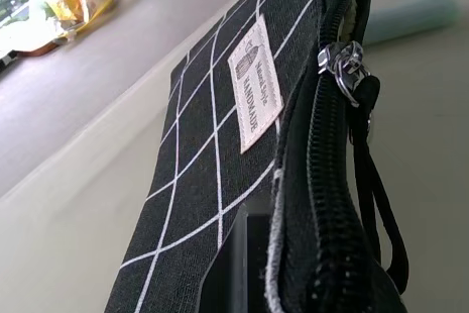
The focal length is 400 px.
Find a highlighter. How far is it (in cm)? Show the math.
Pixel: (409, 20)
Edges: (404, 1), (414, 34)
Size in the image = sqrt((414 - 404)**2 + (34 - 1)**2) = 34 px
Physical size ~ 2.1 cm
Distance from the camera = focal length * physical size / size in the image = 400 * 2.1 / 34 = 24.7 cm
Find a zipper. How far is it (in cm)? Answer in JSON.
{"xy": [325, 181], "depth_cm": 6.9}
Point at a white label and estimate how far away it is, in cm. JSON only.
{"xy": [257, 86], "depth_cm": 15.1}
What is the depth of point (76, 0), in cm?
45.7
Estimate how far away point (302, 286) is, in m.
0.06
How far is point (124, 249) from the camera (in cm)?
15.5
